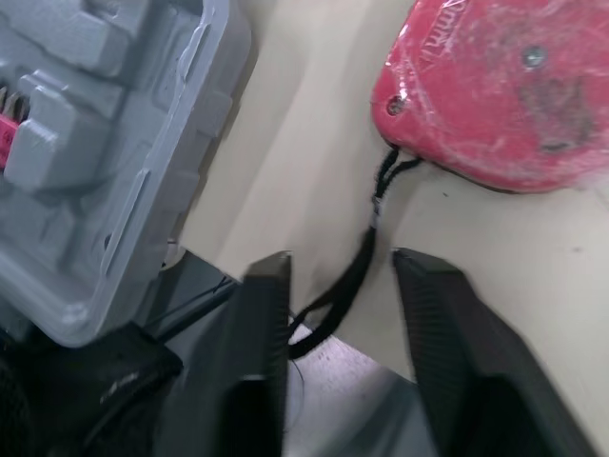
**Question:** So how far is point x=443, y=105 from point x=332, y=160 in cm? Use a full sentence.
**Answer:** The distance separating point x=443, y=105 and point x=332, y=160 is roughly 3.4 cm.

**Question:** How far do you reckon point x=443, y=228 is from point x=378, y=164 in cm? Use a full sentence.
**Answer:** Going straight from point x=443, y=228 to point x=378, y=164 covers 2.5 cm.

**Question:** What's the z-distance of point x=16, y=123 from the camera in cm? Use a full sentence.
**Answer:** From where the picture was taken, point x=16, y=123 is about 13.5 cm away.

**Question:** How far does the camera sit from point x=341, y=272 in cm? Use a full sentence.
**Answer:** The distance from the camera to point x=341, y=272 comes out to 10.8 cm.

